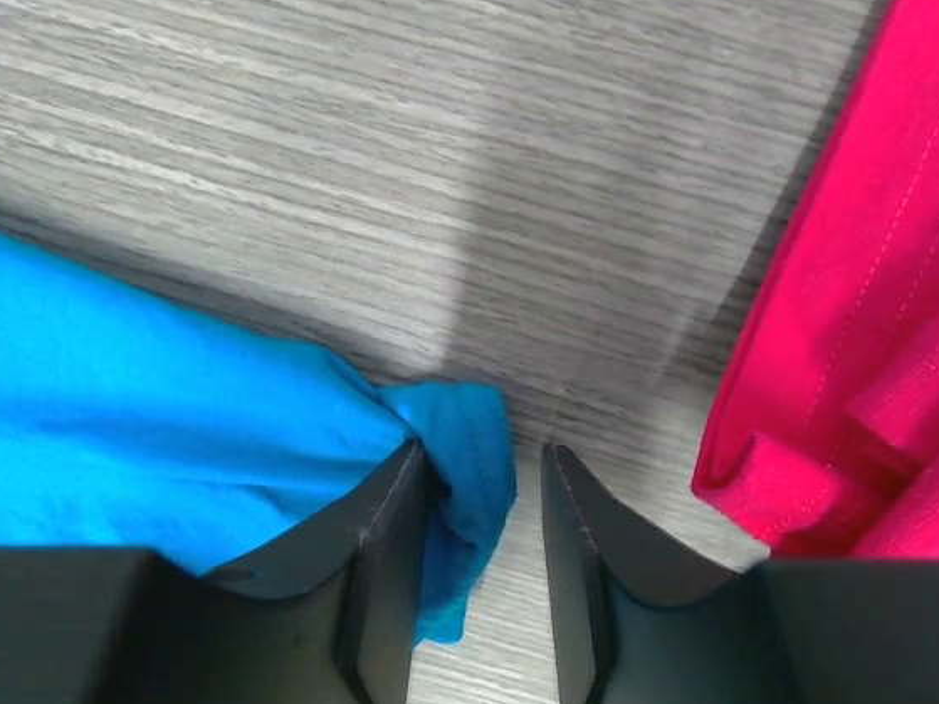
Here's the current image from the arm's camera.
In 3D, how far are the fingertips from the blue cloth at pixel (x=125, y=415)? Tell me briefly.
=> 84 mm from the fingertips.
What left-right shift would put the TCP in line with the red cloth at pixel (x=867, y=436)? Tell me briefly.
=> It's 65 mm right.
